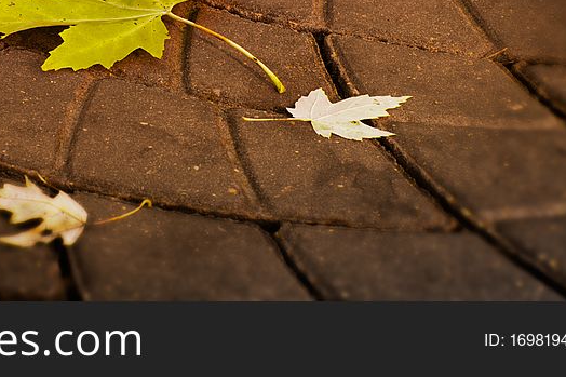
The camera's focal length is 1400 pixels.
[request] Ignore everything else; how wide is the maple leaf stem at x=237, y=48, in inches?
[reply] 0.1 in
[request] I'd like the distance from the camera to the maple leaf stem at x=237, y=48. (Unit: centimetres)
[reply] 59.7 cm
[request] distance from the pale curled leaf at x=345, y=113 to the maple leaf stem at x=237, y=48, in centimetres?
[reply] 5.7 cm
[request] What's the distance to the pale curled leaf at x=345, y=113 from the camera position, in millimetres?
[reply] 569 mm
